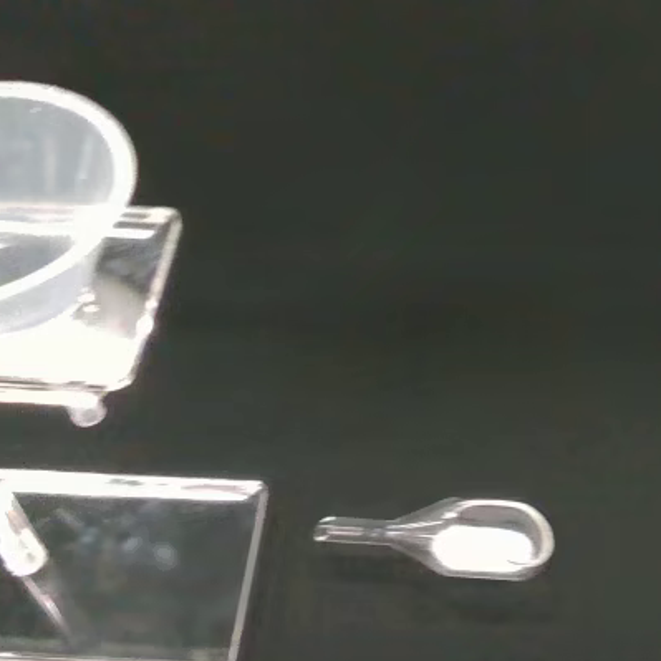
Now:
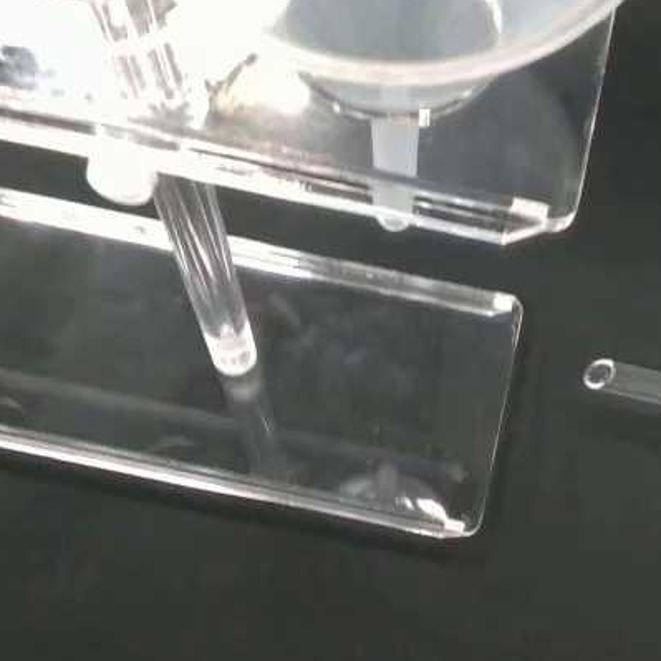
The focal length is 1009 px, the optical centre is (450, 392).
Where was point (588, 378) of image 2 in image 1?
[316, 533]
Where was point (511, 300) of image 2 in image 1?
[257, 484]
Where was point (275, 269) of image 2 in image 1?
[58, 489]
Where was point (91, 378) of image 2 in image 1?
out of view
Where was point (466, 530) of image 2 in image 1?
out of view
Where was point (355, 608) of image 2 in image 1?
out of view
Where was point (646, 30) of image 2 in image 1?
[363, 272]
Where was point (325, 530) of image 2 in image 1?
out of view
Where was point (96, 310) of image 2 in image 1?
out of view
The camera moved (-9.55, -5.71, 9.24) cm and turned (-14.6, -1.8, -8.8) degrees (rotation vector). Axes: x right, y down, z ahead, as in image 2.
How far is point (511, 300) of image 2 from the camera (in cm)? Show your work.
Match in image 1: (257, 484)
Lens distortion: small
Corrected for the turn = (257, 484) rotated by (14.6, 1.8, 8.8) degrees = (295, 198)
Disparity in x = 295 − 511 = -216 px
Pixels from centre = 295 − 450 = -155 px
Depth = (focal length × move right − pixels from centre × move ahead) ÷ disparity = (1009 × (-9.55) − (-155) × 9.24) ÷ (-216) = (-9635.95 − (-1432.2)) ÷ (-216) = -8203.75 ÷ (-216) = 38.0 cm
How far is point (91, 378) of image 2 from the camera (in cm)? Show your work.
Match in image 1: out of view, so can't triangulate
Depth by eye ≈ 36.3 cm
